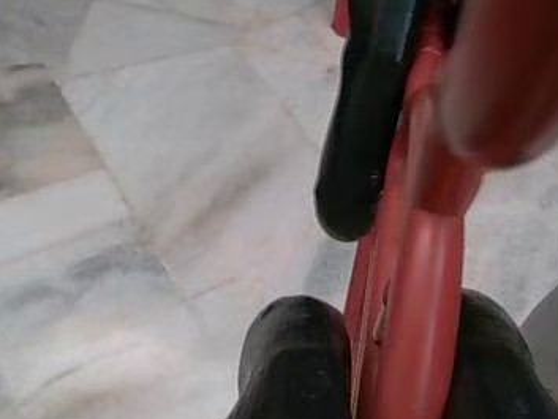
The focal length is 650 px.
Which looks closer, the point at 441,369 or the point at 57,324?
the point at 441,369

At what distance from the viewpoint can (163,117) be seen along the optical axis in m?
1.187

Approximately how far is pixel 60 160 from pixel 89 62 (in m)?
0.228

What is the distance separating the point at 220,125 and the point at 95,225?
274 mm

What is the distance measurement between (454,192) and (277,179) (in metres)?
1.027

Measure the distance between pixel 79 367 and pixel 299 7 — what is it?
2.609ft

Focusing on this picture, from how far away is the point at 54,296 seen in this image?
39.81 inches

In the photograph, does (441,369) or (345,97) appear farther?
(345,97)

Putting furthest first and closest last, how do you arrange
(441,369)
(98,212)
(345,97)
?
(98,212) → (345,97) → (441,369)

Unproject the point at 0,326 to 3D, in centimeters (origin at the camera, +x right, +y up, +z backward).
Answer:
(-41.4, -17.7, -99.2)

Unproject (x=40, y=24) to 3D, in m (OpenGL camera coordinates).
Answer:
(-0.462, 0.357, -1.349)

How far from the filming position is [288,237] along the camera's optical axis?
1.026m

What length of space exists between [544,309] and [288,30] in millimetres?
1009

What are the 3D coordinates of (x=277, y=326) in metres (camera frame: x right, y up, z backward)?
(0.000, -0.014, -0.077)

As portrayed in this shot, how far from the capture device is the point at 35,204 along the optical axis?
3.638 ft

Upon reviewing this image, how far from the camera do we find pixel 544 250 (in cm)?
98.7

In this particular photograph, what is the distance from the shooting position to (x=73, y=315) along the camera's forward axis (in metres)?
0.989

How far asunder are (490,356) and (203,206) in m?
1.019

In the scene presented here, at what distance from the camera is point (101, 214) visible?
108.5 cm

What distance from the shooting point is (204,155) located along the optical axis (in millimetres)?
1131

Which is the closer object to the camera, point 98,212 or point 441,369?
point 441,369

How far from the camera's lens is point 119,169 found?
113.1cm

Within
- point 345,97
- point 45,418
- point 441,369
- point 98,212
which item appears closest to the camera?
point 441,369
